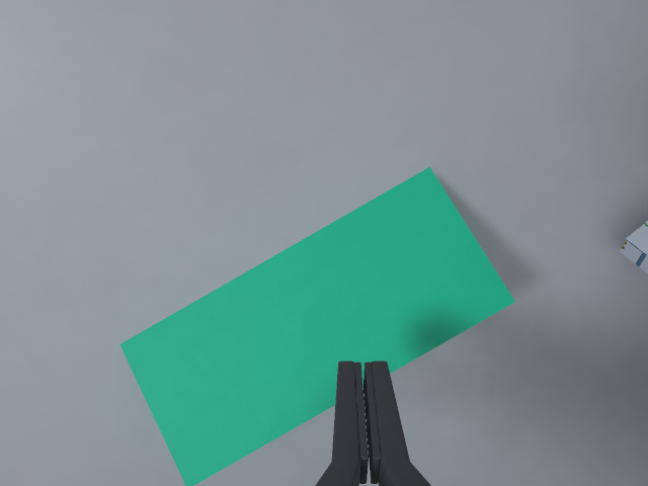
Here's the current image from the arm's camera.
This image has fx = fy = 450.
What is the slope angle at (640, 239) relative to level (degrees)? about 54 deg
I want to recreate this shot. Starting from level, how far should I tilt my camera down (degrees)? about 67 deg
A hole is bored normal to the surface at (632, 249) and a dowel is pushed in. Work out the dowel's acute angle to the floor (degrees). about 1 deg
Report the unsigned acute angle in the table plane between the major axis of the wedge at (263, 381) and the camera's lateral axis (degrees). about 28 deg
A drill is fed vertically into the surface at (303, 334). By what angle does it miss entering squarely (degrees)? about 32 deg
